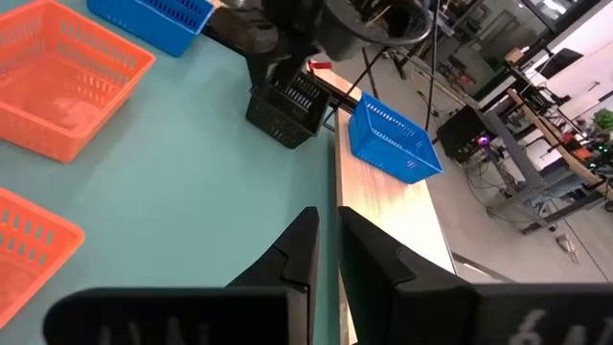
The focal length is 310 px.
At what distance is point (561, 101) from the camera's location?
349.4 centimetres

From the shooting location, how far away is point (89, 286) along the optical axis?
231 mm

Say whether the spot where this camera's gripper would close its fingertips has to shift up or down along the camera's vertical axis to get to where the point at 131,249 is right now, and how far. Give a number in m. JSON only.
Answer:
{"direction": "down", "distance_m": 0.048}

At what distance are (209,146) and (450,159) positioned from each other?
3.436 meters

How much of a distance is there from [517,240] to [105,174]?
3590mm

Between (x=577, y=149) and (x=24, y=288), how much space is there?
374.9 cm

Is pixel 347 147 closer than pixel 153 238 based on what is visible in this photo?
No

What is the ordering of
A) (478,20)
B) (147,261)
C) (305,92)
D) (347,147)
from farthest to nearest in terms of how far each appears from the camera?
1. (478,20)
2. (305,92)
3. (347,147)
4. (147,261)

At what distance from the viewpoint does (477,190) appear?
323.9cm

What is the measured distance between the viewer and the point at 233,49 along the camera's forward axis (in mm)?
557

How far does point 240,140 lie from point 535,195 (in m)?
3.337

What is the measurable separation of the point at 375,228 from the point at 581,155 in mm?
3671

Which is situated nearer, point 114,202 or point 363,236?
point 363,236

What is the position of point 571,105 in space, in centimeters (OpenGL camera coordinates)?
(291.4, 71.1, -337.6)

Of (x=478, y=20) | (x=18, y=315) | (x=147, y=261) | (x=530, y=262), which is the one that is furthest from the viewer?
(x=478, y=20)

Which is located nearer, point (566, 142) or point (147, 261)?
point (147, 261)

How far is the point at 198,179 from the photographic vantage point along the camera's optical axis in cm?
34.7

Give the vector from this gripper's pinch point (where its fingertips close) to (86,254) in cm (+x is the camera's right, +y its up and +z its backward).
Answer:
(-18.2, -4.7, -13.4)

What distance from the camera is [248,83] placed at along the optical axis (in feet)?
1.713

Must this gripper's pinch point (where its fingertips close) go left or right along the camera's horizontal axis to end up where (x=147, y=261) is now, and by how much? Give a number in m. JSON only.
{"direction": "left", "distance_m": 0.145}

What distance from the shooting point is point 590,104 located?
327.4 centimetres

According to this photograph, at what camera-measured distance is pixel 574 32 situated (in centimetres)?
357.4

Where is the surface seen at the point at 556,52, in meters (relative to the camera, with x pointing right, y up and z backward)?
(2.840, 1.343, -3.492)

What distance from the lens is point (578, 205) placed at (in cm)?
291.9

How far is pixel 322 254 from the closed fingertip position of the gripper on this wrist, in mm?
284

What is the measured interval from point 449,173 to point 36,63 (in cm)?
327.6

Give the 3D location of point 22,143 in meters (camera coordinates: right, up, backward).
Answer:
(-0.235, 0.023, -0.257)
